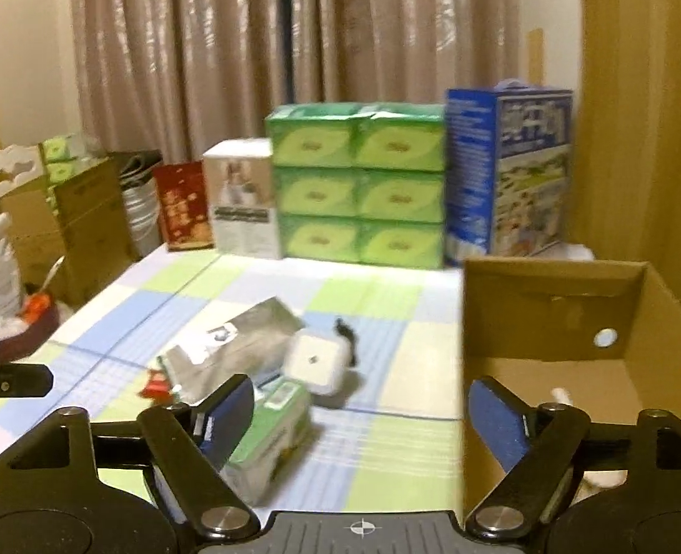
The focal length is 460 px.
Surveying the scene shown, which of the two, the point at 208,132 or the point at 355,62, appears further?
the point at 208,132

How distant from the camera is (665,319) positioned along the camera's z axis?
37.7 cm

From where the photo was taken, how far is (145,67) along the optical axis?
165.7 centimetres

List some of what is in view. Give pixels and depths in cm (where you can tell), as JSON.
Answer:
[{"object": "white spoon", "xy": [560, 394]}, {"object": "cardboard box", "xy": [670, 339], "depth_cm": 36.3}]

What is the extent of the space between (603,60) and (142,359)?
831 millimetres

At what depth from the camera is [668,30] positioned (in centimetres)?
56.4

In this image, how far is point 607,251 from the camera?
2.520 feet

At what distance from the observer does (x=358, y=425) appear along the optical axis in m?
0.450

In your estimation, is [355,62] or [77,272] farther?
[355,62]

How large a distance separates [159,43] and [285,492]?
5.714ft

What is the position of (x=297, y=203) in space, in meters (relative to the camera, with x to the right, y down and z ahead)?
(-0.069, -0.117, 0.740)

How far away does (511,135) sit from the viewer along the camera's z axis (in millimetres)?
606

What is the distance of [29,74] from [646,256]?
229.6cm

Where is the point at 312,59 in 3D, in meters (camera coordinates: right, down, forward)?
(-0.101, -0.748, 1.492)

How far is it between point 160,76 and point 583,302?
1714mm

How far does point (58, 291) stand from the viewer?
4.027ft

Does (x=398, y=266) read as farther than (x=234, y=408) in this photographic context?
Yes

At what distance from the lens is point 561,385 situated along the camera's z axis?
0.465 m
